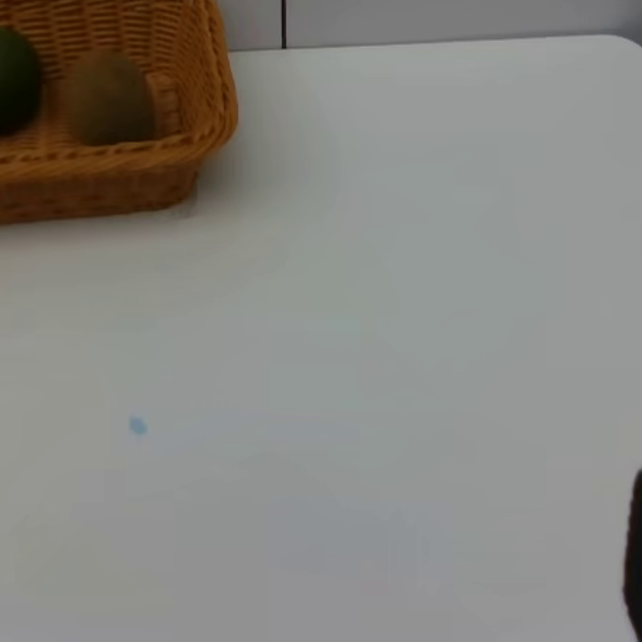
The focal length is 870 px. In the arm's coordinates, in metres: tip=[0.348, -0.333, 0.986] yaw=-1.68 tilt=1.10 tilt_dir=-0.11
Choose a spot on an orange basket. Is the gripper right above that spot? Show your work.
Orange basket: pixel (22, 192)
Going straight down, the gripper lands: below the picture
Offset right in the picture: about -0.146 m
Offset up in the picture: about 0.329 m
Picture right, in the arm's axes = (cos(yaw), sin(yaw)) = (cos(-1.68), sin(-1.68)) = (-0.109, -0.994)
Picture up, in the arm's axes = (-sin(yaw), cos(yaw)) = (0.994, -0.109)
Move = offset right * picture right + offset up * picture up = -0.146 * (-0.109, -0.994) + 0.329 * (0.994, -0.109) = (0.343, 0.109) m
Goal = tip + move = (0.348, -0.333) + (0.343, 0.109) = (0.691, -0.224) m
Length of the move = sqrt(0.343^2 + 0.109^2) = 0.360 m
Lined up (within 0.02 m)? 0.360 >= 0.02, so no
